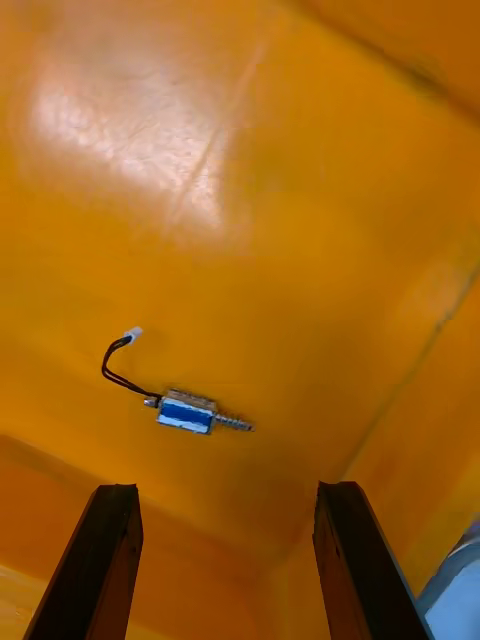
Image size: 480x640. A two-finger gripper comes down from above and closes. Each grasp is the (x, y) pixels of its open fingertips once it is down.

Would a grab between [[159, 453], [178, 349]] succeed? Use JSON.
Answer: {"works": true}

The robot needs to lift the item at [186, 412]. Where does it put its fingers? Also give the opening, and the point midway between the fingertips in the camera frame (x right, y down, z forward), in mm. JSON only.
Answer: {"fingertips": [[180, 438], [196, 375]], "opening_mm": 38, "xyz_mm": [-23, 53, 216]}

